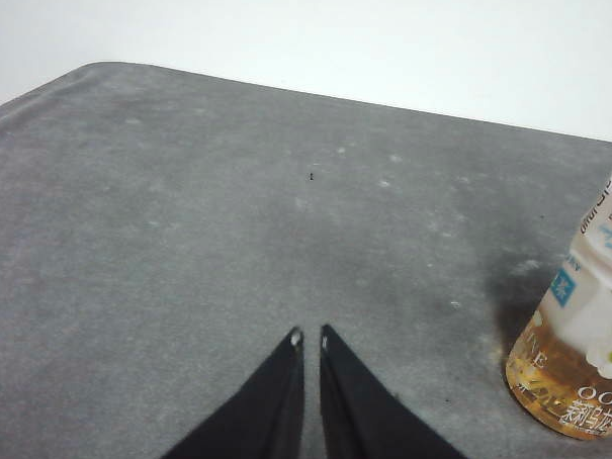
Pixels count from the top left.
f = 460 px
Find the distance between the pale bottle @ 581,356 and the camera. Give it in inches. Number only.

8.8

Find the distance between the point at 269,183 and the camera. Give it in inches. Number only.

17.8

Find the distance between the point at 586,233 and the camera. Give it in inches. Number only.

8.6

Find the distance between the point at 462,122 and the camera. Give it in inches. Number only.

27.6

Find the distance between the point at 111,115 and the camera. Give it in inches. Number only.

21.3

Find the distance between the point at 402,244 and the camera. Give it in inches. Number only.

15.5

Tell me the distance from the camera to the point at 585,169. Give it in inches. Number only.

23.7

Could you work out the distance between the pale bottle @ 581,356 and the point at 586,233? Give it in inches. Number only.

2.4

